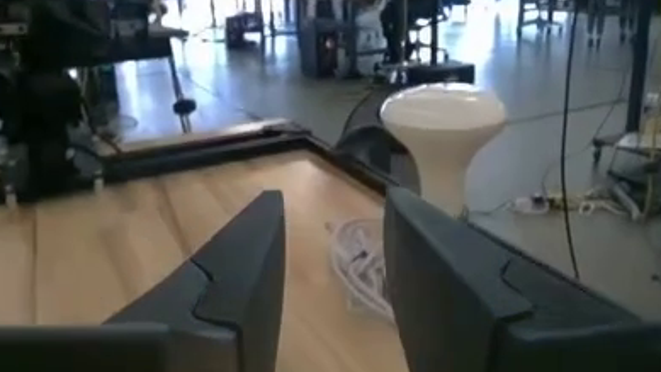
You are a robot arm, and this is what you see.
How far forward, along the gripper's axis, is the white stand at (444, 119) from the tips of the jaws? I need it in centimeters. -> 26.9 centimeters.
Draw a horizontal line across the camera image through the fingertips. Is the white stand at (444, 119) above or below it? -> Above.
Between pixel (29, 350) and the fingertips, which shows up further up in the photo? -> The fingertips.
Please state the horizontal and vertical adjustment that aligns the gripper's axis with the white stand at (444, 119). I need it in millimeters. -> Right: 101 millimeters and down: 83 millimeters.
